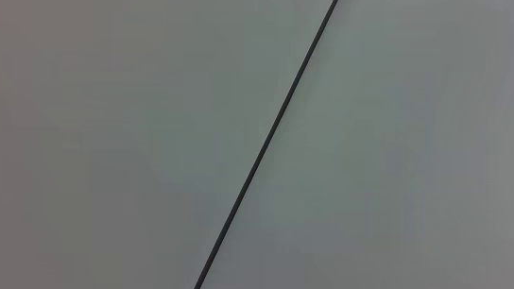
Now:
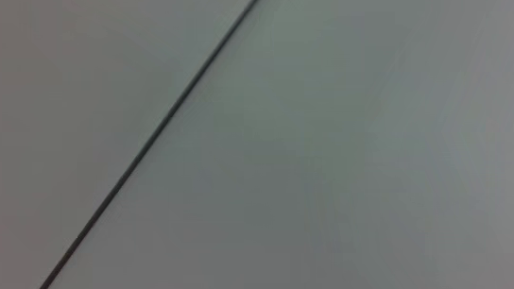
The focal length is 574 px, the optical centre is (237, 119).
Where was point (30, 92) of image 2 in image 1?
[98, 250]
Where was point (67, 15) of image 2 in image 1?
[120, 178]
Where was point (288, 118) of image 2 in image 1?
[330, 230]
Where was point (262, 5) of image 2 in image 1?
[287, 131]
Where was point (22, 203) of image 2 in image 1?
out of view
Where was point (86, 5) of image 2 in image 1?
[135, 165]
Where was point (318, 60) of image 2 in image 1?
[348, 171]
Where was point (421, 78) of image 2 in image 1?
[448, 172]
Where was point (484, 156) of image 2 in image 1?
out of view
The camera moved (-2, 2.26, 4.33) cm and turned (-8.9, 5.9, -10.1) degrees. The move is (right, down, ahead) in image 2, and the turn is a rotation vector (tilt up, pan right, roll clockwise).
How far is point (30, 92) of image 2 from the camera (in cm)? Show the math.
Match in image 1: (98, 250)
Lens distortion: small
With the camera's turn undone = (98, 250) rotated by (8.9, -5.9, 10.1) degrees = (24, 130)
Parallax in y = 130 - 92 = 38 px
Pixels from centre = 130 - 119 = 11 px
Depth = (focal length * move down - pixels from centre * move ahead) / parallax = (574 * 2.26 - 11 * 4.33) / 38 = (1297.24 - 47.63) / 38 = 1249.61 / 38 = 32.9 cm
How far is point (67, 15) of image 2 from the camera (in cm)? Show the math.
Match in image 1: (120, 178)
Lens distortion: small
With the camera's turn undone = (120, 178) rotated by (8.9, -5.9, 10.1) degrees = (56, 62)
Parallax in y = 62 - 15 = 47 px
Pixels from centre = 62 - 119 = -57 px
Depth = (focal length * move down - pixels from centre * move ahead) / parallax = (574 * 2.26 - (-57) * 4.33) / 47 = (1297.24 - (-246.81)) / 47 = 1544.05 / 47 = 32.9 cm
